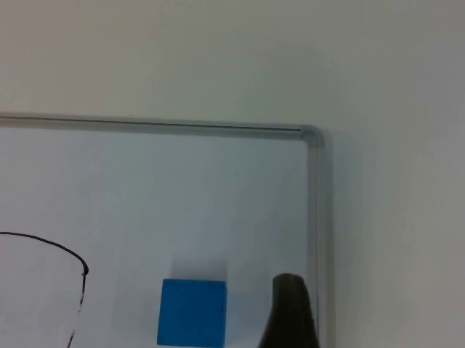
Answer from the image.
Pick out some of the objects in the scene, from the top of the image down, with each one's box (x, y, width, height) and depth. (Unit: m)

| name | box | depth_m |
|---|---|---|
| whiteboard | [0, 126, 318, 222] | 0.426 |
| blue cube | [157, 279, 70, 69] | 0.342 |

